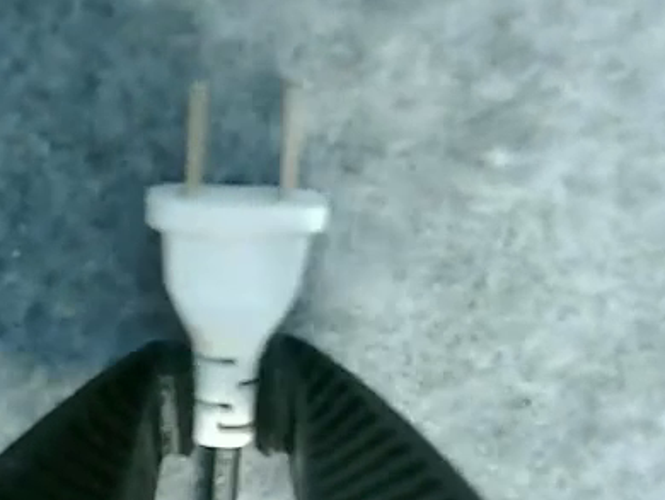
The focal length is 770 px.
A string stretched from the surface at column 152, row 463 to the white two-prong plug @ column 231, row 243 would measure 3.2 cm.
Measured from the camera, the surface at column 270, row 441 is 11.1 cm away.
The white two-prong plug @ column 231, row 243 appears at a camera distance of 9.9 cm.
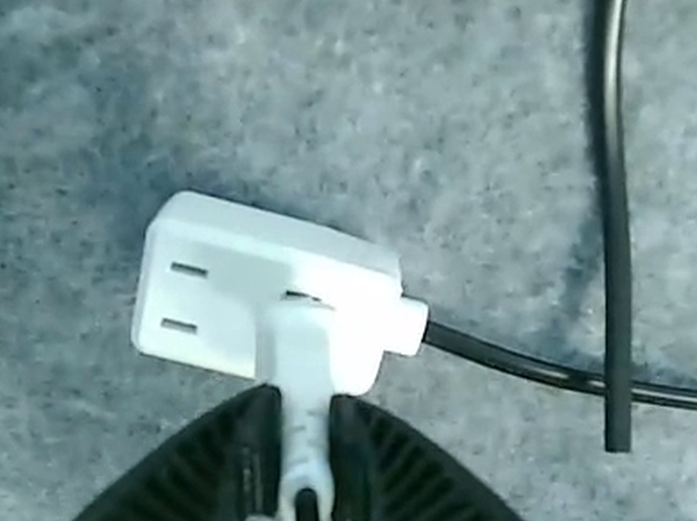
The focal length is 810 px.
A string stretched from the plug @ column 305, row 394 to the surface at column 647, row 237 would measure 7.6 cm.
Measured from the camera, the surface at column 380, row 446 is 11.5 cm away.
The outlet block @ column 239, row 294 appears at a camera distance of 15.6 cm.
